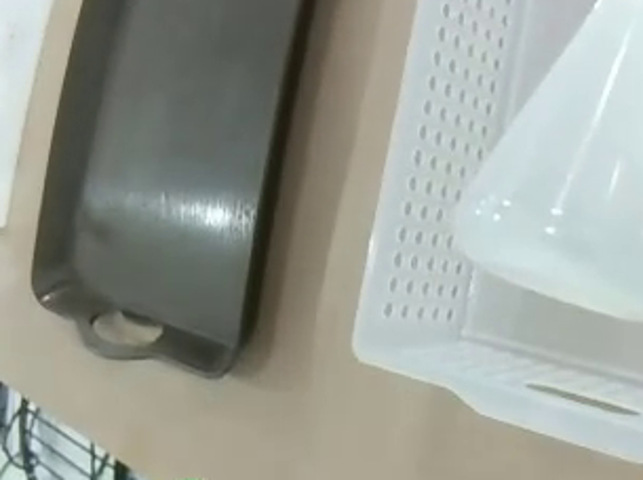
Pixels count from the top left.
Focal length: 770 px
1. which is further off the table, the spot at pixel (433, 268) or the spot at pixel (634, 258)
the spot at pixel (634, 258)
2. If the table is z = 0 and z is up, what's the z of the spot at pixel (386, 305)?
6.4cm
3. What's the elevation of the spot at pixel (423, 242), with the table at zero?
4.6cm
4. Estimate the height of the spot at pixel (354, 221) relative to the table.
0.0cm
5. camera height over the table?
34.7cm
